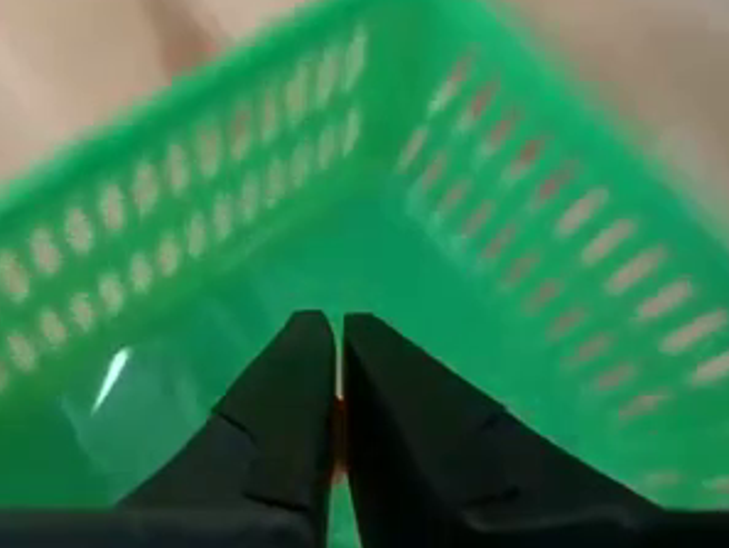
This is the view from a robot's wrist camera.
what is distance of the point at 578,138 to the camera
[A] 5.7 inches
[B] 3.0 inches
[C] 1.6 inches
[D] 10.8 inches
[A]

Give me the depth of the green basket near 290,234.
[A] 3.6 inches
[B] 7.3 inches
[B]

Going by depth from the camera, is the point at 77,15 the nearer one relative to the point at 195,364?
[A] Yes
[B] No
[B]

